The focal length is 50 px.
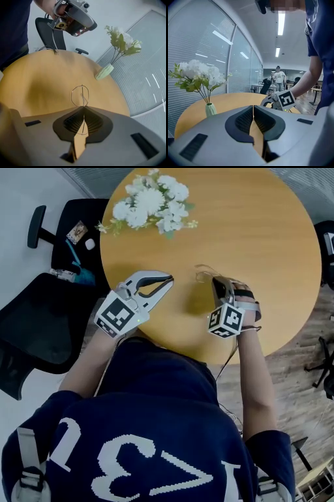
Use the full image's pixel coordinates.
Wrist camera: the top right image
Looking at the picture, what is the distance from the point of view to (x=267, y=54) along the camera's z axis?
403.8 centimetres

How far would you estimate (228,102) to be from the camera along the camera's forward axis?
48.5 cm

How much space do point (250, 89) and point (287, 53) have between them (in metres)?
4.714

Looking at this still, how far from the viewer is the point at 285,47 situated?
9.088 ft

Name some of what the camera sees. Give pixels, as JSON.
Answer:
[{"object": "person", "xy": [279, 77]}]

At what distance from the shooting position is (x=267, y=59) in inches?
181.94

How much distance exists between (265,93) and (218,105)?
4.393 ft

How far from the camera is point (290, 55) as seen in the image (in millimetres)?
3487

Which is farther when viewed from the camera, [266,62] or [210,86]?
[266,62]

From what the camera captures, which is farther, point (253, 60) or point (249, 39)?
point (253, 60)

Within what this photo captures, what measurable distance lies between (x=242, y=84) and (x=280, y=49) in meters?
4.273

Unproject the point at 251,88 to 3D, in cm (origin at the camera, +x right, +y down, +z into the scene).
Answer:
(3.4, 23.4, 212.6)

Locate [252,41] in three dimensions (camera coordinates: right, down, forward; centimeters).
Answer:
(5.1, -184.6, 179.3)

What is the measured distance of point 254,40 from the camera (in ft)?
6.398

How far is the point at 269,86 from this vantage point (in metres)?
1.380

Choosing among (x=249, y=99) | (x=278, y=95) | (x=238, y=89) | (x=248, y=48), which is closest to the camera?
(x=278, y=95)

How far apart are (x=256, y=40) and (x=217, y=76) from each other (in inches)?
128.63

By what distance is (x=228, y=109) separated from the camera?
355 millimetres
